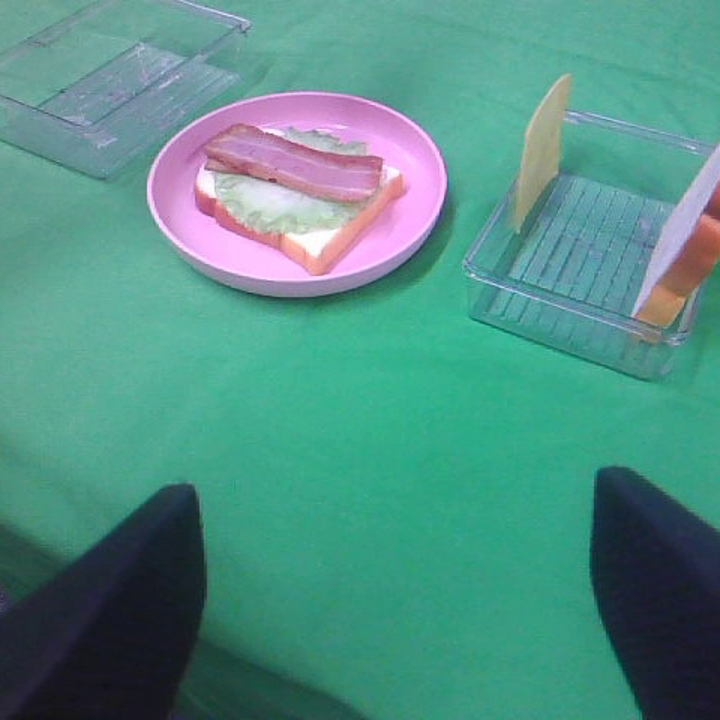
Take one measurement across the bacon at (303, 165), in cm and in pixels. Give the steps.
Real size ~ 12.8 cm
Edges: (207, 142), (379, 184)
Apparent size = sqrt((379 - 207)**2 + (184 - 142)**2) = 177 px
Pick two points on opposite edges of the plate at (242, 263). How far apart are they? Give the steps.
Real size ~ 20.1 cm
Edges: (147, 194), (444, 194)
Apparent size = 444 - 147 = 297 px
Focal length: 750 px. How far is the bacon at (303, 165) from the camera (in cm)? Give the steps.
Distance from the camera = focal length * real size / apparent size = 750 * 12.8 / 177 = 54.2 cm
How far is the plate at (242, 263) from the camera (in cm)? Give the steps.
Distance from the camera = focal length * real size / apparent size = 750 * 20.1 / 297 = 50.8 cm
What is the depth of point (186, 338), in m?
0.458
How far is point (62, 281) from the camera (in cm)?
49.0
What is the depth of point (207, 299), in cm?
48.0
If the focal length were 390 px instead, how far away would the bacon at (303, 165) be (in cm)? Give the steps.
Distance from the camera = focal length * real size / apparent size = 390 * 12.8 / 177 = 28.2 cm
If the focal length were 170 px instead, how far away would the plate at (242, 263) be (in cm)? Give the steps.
Distance from the camera = focal length * real size / apparent size = 170 * 20.1 / 297 = 11.5 cm
